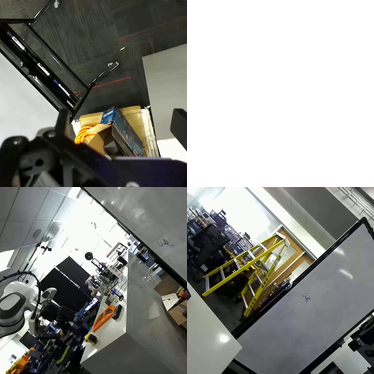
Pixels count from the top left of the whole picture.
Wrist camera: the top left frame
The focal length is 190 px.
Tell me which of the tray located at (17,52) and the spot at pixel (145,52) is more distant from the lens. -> The spot at pixel (145,52)
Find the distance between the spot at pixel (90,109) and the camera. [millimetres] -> 1688 mm
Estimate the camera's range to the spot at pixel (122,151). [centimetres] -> 104.8 cm
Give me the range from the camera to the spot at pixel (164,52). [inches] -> 51.8 in
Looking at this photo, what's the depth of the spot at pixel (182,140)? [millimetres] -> 145 mm
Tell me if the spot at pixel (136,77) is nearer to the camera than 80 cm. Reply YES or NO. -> NO
